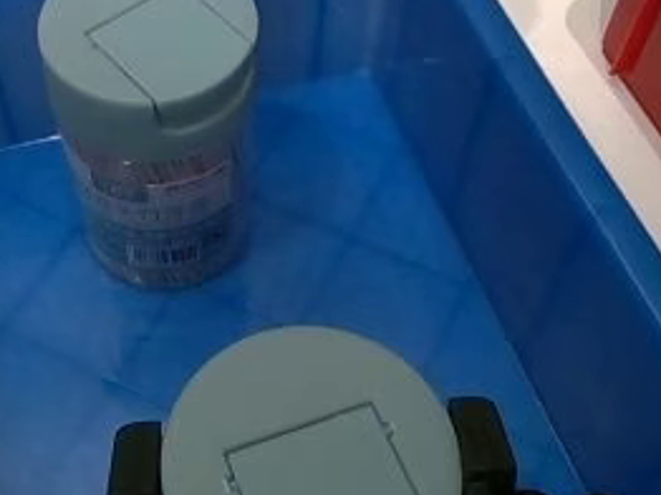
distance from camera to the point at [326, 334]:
18.2 centimeters
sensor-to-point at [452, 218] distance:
28.3 centimeters
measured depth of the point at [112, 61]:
20.5 centimeters
